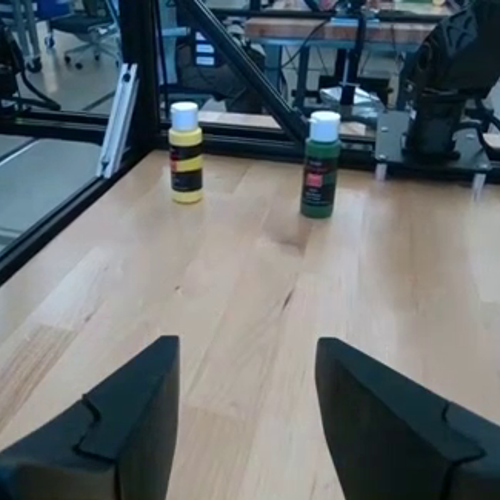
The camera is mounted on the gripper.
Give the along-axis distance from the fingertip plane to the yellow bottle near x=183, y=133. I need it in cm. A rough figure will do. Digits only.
42
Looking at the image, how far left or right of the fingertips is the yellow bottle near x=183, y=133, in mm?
35 left
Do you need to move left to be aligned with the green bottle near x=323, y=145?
no
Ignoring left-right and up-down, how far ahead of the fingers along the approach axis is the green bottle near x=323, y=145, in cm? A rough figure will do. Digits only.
38
